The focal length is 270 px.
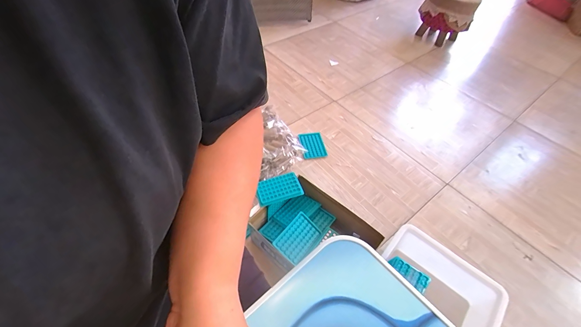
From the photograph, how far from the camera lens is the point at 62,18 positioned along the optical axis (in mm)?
126

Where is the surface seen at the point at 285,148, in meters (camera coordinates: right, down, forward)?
(-0.015, -0.048, 0.895)

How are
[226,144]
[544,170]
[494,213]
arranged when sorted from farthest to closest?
[544,170] → [494,213] → [226,144]

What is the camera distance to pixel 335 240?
1.010 ft

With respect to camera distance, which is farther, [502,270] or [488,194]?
[488,194]

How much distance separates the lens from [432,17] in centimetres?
159.0

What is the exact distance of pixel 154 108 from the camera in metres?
0.174

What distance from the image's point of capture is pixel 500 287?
682mm

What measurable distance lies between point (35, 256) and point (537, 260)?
1208 millimetres

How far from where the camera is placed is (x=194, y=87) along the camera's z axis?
195 millimetres

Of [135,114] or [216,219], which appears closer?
[135,114]

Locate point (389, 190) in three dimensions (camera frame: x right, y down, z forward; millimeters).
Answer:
(367, 99, 1000)

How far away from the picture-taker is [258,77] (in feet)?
0.867

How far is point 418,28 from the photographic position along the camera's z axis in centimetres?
174.8

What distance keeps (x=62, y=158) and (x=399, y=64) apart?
5.438ft

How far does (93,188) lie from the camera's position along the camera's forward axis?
15.6 centimetres

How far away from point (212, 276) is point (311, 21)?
1859mm

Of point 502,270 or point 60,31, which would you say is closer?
point 60,31

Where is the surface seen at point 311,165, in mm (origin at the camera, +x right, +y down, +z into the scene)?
(79, 7, 1031)

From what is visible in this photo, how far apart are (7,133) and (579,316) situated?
4.117 ft

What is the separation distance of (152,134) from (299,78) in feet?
4.182

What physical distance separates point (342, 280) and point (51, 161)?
0.854 ft

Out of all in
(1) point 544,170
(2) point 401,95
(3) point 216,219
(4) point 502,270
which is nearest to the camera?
(3) point 216,219
